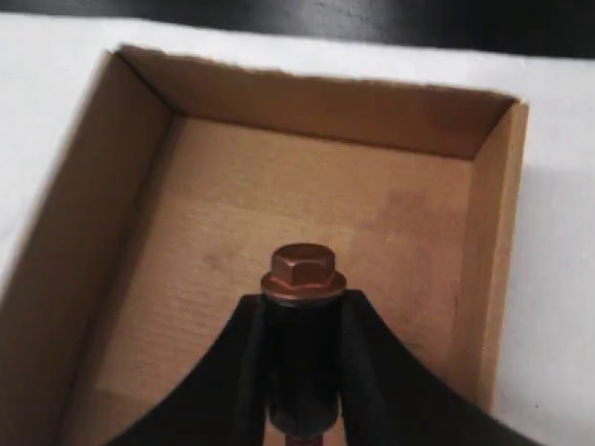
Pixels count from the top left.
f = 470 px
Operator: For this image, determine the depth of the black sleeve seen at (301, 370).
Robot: 4.3 inches
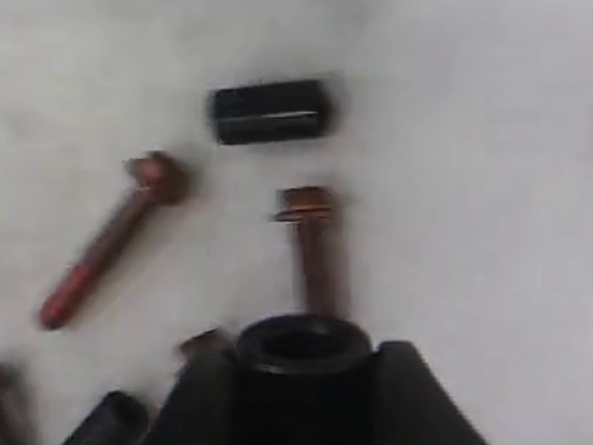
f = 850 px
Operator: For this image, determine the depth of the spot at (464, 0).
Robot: 9.4 inches
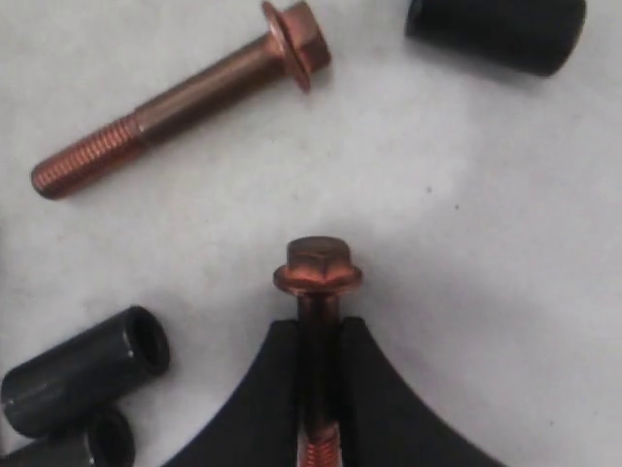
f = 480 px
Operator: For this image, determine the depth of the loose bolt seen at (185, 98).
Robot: 4.0 inches
